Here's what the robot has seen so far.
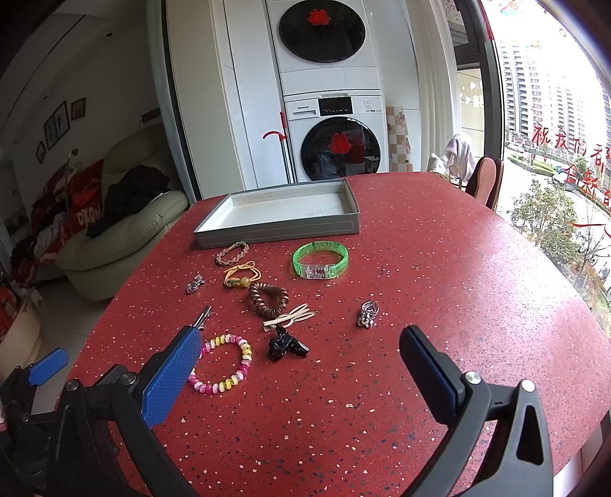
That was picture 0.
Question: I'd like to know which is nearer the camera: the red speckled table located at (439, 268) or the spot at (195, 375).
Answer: spot at (195, 375)

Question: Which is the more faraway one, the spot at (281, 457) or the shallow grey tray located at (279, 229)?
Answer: shallow grey tray located at (279, 229)

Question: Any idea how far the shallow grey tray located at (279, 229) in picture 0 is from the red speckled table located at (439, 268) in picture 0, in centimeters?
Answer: 24.9

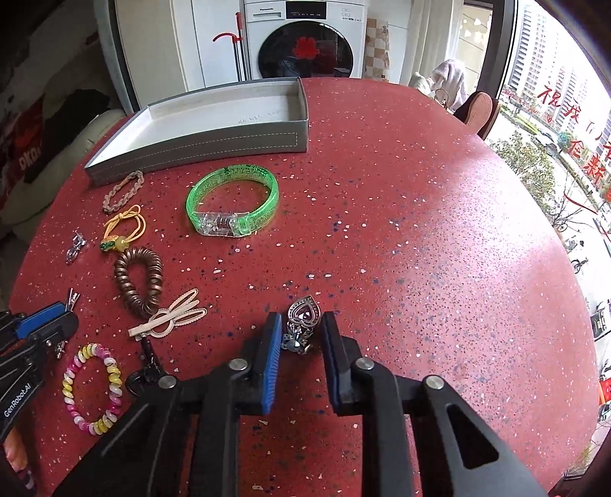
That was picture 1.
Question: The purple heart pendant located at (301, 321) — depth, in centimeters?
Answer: 12.7

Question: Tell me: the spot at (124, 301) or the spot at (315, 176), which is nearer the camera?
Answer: spot at (124, 301)

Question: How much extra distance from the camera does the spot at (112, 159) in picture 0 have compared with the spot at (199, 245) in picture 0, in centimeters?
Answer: 85.5

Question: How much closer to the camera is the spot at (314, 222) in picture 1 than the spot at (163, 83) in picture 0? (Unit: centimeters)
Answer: 64.8

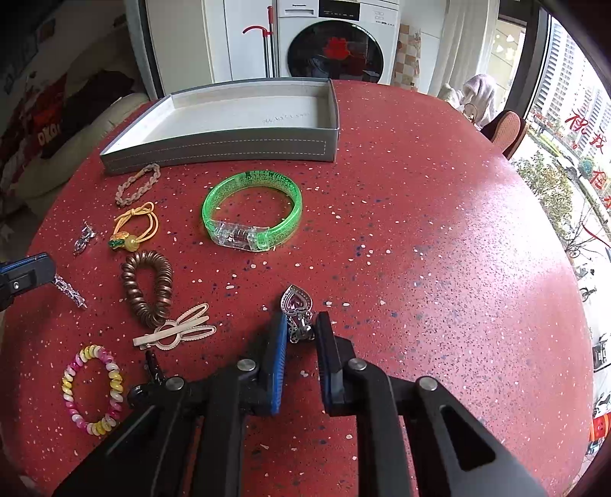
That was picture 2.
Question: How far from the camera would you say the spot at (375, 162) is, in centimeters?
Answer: 21.6

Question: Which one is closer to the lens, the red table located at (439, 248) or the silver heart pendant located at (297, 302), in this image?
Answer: silver heart pendant

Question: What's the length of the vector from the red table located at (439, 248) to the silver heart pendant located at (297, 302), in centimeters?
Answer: 11.8

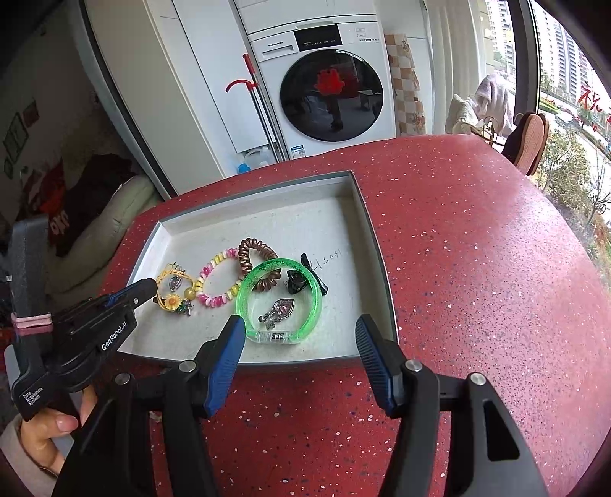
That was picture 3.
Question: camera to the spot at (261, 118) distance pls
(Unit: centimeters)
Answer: 83.0

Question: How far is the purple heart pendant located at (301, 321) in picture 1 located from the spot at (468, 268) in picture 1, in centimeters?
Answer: 13.4

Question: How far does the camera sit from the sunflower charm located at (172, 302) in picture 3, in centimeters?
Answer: 23.1

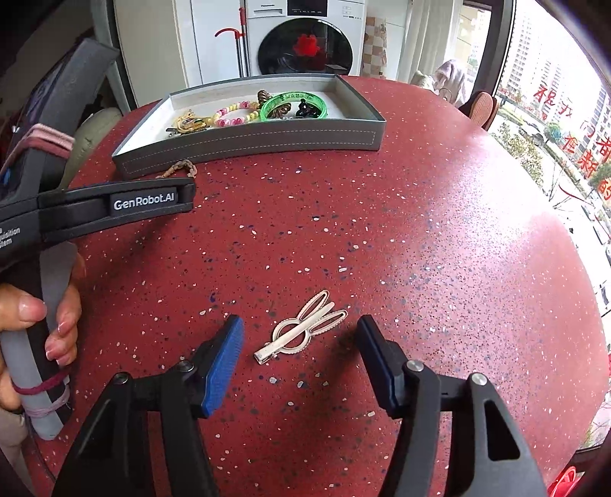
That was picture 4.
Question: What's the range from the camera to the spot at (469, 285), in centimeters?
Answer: 13.9

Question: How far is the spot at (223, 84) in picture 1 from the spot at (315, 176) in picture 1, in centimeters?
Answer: 29.0

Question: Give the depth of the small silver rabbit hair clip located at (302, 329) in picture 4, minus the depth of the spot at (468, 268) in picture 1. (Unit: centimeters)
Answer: -2.5

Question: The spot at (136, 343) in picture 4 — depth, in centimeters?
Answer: 11.7

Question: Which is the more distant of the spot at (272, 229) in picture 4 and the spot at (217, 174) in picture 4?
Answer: spot at (217, 174) in picture 4

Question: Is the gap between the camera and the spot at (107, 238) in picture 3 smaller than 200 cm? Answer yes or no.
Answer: yes

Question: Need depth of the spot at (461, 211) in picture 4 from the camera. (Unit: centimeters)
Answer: 17.9

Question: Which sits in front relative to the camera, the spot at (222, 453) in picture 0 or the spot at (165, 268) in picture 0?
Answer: spot at (222, 453) in picture 0

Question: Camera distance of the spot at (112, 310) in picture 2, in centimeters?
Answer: 13.2

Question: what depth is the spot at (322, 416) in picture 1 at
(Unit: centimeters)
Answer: 10.2

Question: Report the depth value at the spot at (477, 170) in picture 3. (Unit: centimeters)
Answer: 26.1

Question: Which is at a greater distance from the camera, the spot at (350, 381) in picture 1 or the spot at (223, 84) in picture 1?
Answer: spot at (223, 84) in picture 1

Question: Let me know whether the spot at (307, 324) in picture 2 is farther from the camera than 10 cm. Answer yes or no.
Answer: yes

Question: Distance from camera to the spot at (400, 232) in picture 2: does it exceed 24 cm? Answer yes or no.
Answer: no

